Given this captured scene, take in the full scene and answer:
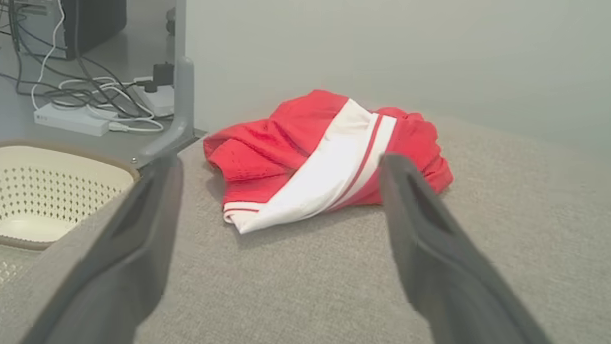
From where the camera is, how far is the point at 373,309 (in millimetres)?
290

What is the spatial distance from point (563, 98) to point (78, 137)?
3.522 ft

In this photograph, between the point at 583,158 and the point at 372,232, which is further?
the point at 583,158

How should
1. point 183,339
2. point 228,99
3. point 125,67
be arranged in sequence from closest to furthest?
point 183,339
point 228,99
point 125,67

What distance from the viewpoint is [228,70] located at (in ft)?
3.295

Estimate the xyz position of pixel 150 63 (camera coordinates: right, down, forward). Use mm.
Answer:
(-554, -387, 1718)

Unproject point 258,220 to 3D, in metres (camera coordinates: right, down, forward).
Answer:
(-0.031, 0.031, 0.323)

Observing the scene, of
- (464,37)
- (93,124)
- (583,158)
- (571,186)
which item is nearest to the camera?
(571,186)

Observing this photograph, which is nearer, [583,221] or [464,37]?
[583,221]

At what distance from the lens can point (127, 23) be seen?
2113mm

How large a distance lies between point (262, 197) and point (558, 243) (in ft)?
0.689

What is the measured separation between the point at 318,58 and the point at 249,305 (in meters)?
0.690

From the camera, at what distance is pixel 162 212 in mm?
88

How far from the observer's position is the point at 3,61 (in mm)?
1584

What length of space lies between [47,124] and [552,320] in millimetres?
1285

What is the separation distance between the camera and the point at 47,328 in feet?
0.214

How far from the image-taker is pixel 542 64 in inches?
30.28

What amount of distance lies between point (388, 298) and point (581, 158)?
308 mm

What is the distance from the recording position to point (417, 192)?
0.094 m

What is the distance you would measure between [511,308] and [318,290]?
0.769 ft

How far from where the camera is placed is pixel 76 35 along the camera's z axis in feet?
5.312

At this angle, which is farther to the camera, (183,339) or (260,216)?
(260,216)

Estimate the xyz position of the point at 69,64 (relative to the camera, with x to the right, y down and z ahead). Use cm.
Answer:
(-79.7, -36.1, 160.7)
